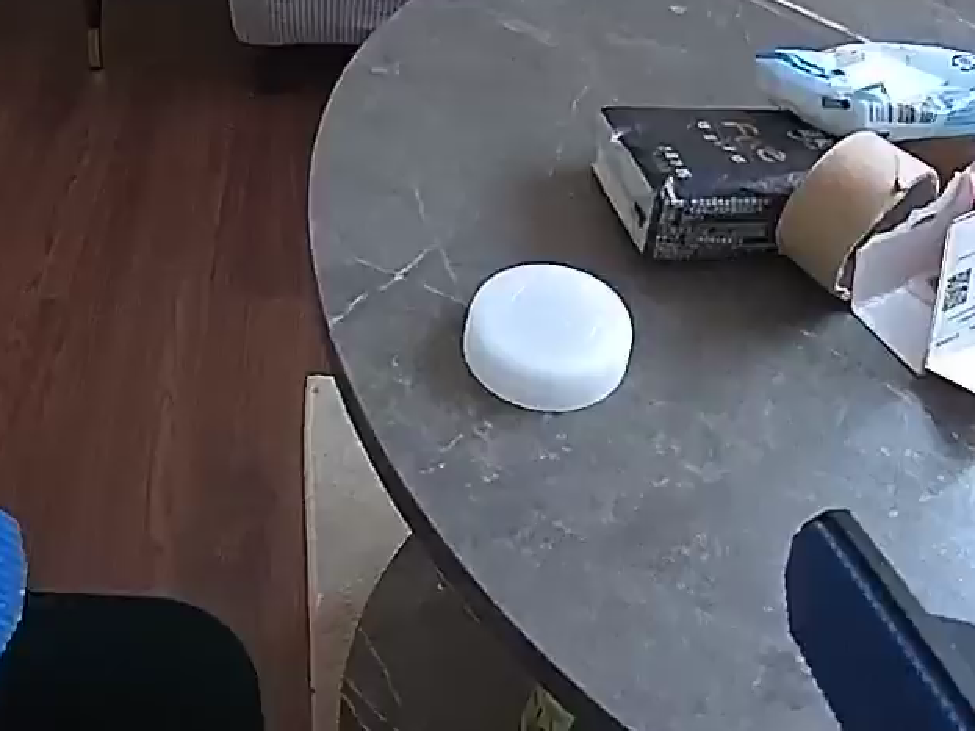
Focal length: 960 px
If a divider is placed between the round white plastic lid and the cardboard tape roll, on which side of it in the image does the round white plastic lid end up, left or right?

left

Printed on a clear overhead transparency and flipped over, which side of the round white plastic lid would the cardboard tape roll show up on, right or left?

left

